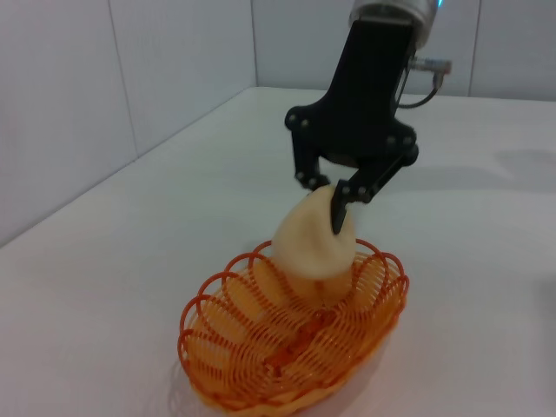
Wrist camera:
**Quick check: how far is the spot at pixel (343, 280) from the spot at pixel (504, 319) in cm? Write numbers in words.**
twelve centimetres

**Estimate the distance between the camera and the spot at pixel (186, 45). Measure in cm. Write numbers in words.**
seventy-four centimetres

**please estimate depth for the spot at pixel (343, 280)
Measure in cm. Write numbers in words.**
forty-one centimetres

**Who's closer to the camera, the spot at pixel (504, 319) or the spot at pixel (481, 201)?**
the spot at pixel (504, 319)

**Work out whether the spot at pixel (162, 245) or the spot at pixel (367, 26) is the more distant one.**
the spot at pixel (162, 245)

